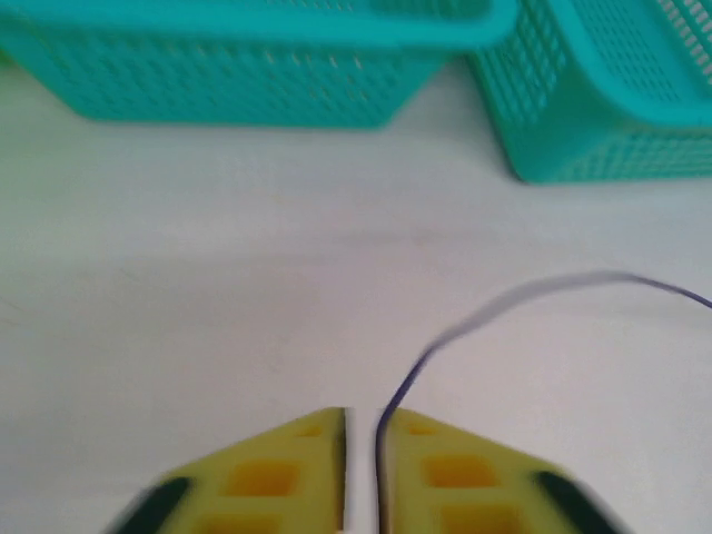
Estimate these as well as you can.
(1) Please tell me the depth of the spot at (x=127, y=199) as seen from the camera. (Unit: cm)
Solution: roughly 24.2 cm
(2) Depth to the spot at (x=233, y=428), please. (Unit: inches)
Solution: roughly 8.1 in
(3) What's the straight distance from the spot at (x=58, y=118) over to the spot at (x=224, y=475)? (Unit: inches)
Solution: roughly 10.8 in
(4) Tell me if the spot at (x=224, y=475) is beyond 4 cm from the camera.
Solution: yes
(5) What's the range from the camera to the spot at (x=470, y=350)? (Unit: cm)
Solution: roughly 23.9 cm
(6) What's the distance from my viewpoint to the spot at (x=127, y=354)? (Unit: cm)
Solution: roughly 21.0 cm
